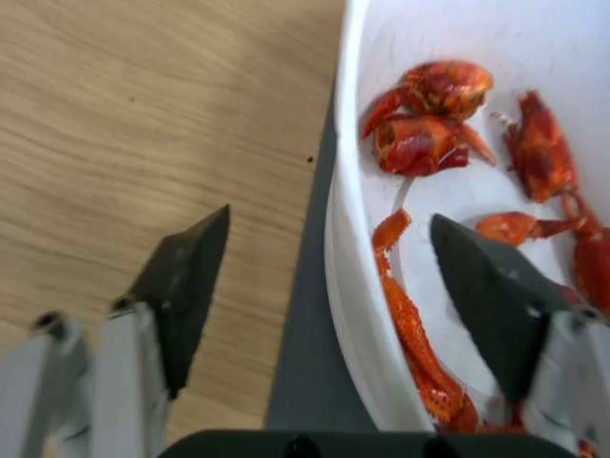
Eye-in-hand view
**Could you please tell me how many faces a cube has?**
A cube has six faces.

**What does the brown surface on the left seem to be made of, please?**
Wood or a wood-look material

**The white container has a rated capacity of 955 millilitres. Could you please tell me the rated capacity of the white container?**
The white container's rated capacity is 955 millilitres.

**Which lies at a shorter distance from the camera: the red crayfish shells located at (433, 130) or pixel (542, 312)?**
pixel (542, 312)

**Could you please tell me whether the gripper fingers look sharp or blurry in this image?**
The gripper fingers look blurry.

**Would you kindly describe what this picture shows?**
A gripper with two dark fingers is positioned over the rim of a white container holding reddish-orange crayfish pieces, next to a wood-grain surface.

